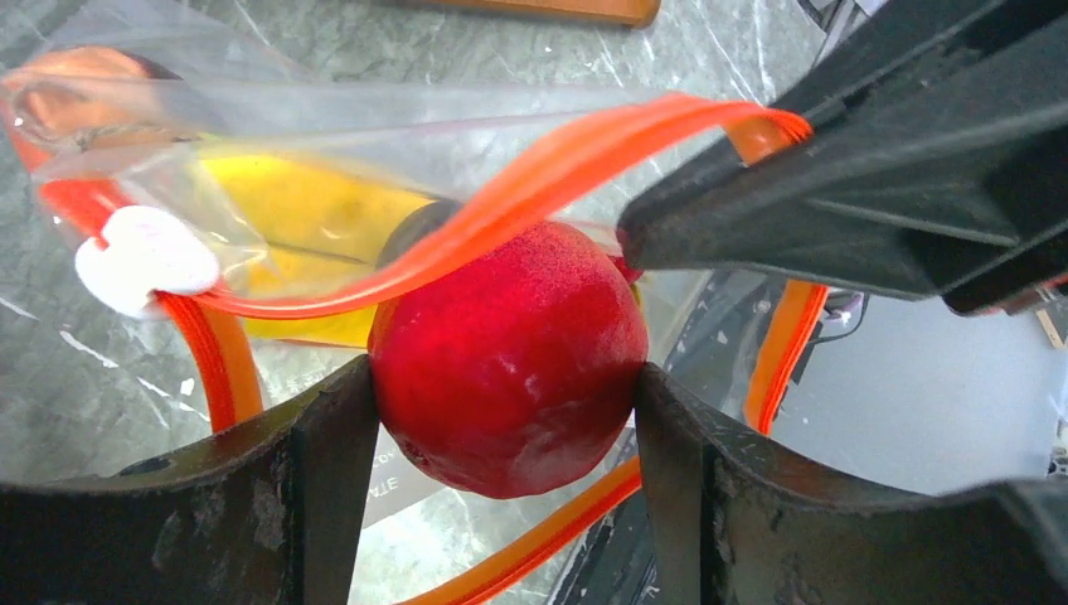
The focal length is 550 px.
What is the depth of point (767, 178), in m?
0.099
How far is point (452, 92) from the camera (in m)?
0.368
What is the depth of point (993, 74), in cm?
8.5
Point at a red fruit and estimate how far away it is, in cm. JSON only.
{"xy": [509, 347], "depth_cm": 11.3}
